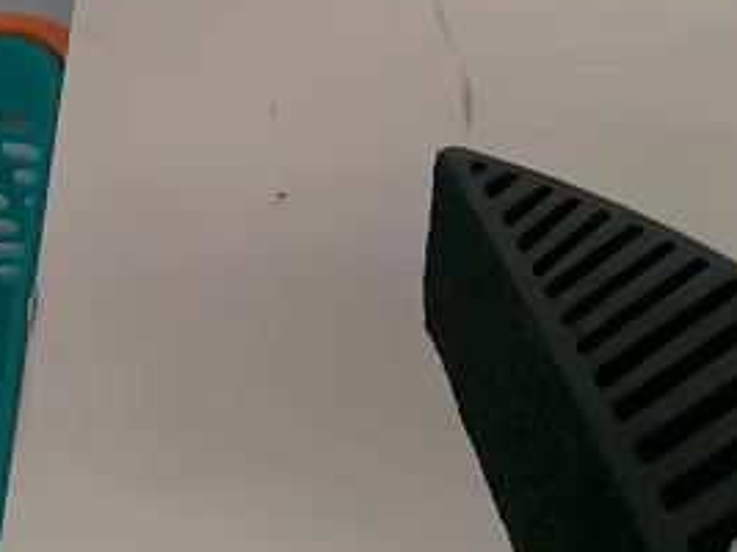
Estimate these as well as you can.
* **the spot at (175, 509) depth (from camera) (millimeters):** 267
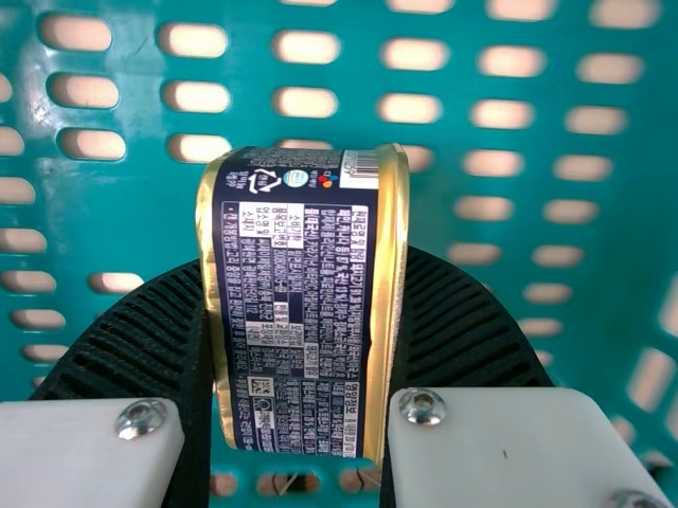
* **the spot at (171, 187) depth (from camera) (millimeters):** 160
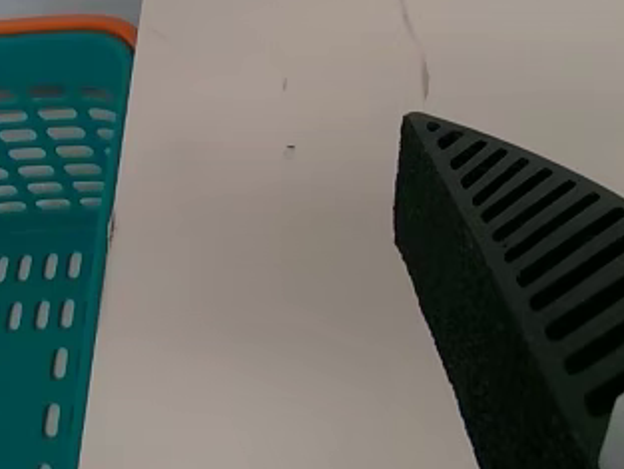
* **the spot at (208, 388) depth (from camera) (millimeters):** 269
